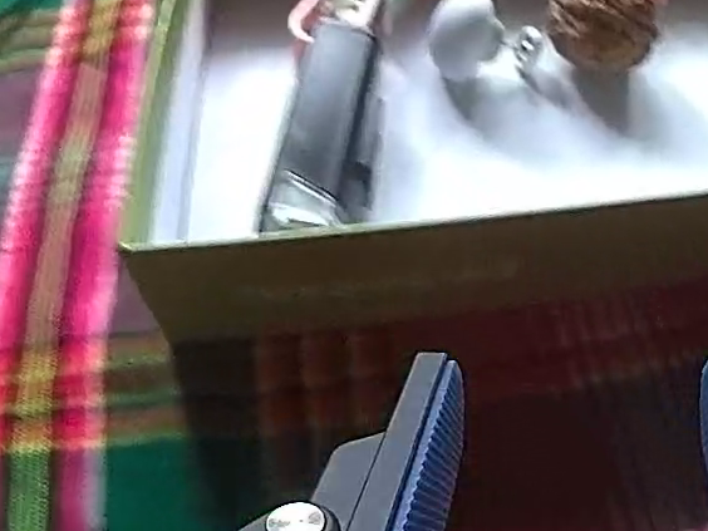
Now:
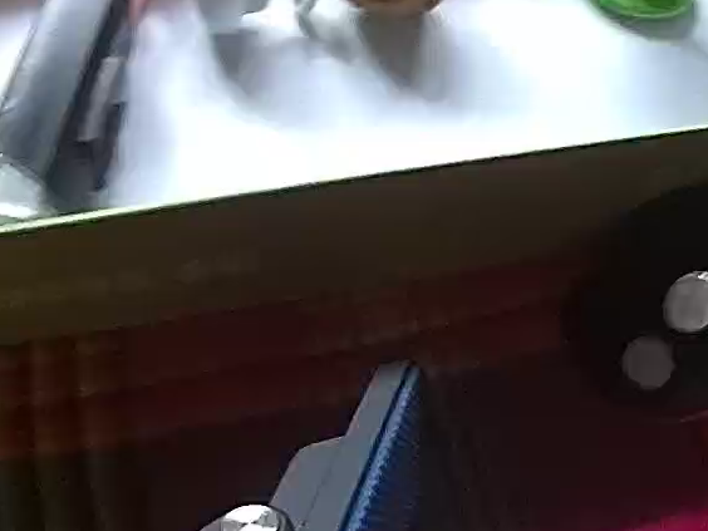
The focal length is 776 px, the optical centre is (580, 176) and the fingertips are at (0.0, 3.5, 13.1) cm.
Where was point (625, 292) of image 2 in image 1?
out of view
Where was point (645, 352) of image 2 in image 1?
out of view
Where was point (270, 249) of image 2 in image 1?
[526, 261]
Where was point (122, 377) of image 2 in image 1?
[387, 365]
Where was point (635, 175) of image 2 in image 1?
out of view
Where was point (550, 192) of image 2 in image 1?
out of view
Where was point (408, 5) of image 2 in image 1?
[620, 64]
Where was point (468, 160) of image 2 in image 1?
[676, 195]
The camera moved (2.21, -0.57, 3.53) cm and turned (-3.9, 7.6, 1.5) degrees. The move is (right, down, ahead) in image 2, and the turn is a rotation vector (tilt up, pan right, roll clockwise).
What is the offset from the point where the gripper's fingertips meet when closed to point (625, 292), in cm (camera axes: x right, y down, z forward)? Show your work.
Match in image 1: out of view, so can't triangulate
Depth by eye ~ 13.8 cm
Right of the camera = (x - centre x) * depth / focal length = (625 - 580) * 13.8 / 776 = 0.8 cm
Down from the camera = (y - centre y) * depth / focal length = (292 - 176) * 13.8 / 776 = 2.1 cm
Offset = (right, down, depth) - fingertips = (0.8, 2.1, 13.8) - (0.0, 3.5, 13.1) = (0.8, -1.4, 0.7) cm
If I closed now, would that point be between the fingertips? maybe
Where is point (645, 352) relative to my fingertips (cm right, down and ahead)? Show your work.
Match in image 1: out of view, so can't triangulate
Depth by eye ~ 13.4 cm
Right of the camera = (x - centre x) * depth / focal length = (645 - 580) * 13.4 / 776 = 1.1 cm
Down from the camera = (y - centre y) * depth / focal length = (352 - 176) * 13.4 / 776 = 3.0 cm
Offset = (right, down, depth) - fingertips = (1.1, 3.0, 13.4) - (0.0, 3.5, 13.1) = (1.1, -0.5, 0.3) cm
If I closed now, would that point be between the fingertips? yes
